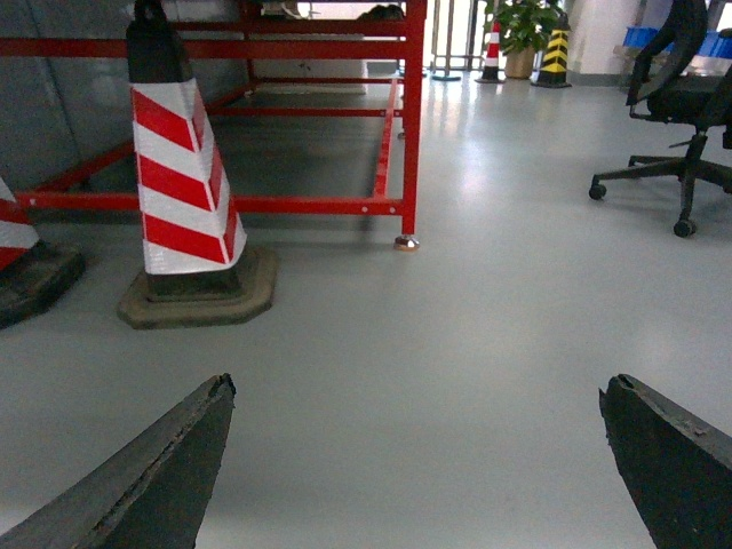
the spot at pixel (177,47) distance from viewpoint: 920 mm
more distant: the spot at pixel (84,288) or the spot at pixel (225,344): the spot at pixel (84,288)
camera range to the spot at pixel (162,122): 949 mm
dist the spot at pixel (225,344) to the spot at pixel (177,47): 627 mm
the spot at pixel (667,119) distance from lens: 1538 mm
the spot at pixel (94,158) distance from lens: 1926 mm
distance from camera to the spot at pixel (22,237): 1151 mm
the spot at pixel (84,288) / the spot at pixel (22,237) distance: 187 mm
